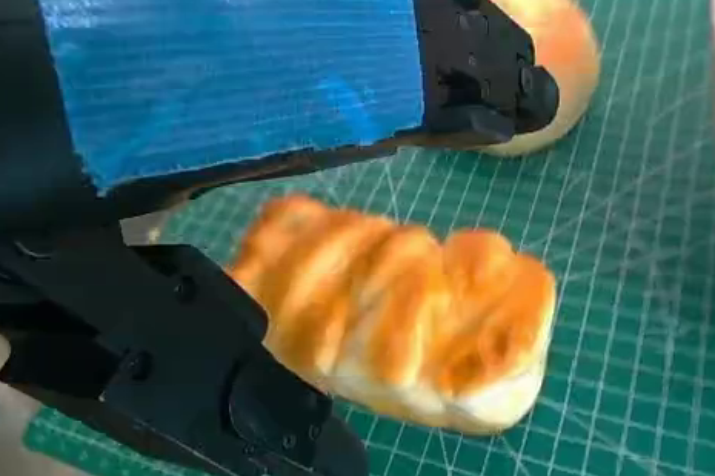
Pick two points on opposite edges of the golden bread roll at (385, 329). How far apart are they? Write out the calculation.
Physical size: about 5.6 cm
Endpoints: (370, 408), (405, 225)
Size in pixels = sqrt((405 - 370)^2 + (408 - 225)^2) = 186 px
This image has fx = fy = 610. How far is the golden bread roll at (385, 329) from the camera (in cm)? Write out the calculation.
Depth = focal length * physical size / size in pixels = 610 * 5.6 / 186 = 18.4 cm
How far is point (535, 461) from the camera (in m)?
0.183
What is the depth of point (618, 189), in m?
0.239
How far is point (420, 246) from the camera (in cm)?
18.3
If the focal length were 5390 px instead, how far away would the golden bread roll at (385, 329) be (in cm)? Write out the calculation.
Depth = focal length * physical size / size in pixels = 5390 * 5.6 / 186 = 162.3 cm
